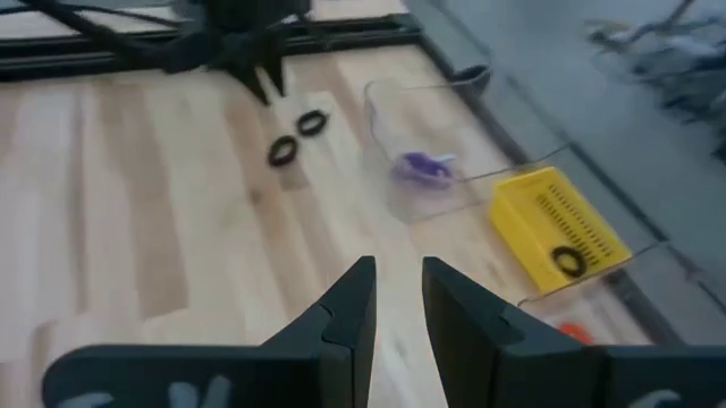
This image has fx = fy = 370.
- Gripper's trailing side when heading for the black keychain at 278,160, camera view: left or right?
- right
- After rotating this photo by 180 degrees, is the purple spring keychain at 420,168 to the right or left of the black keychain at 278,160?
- left
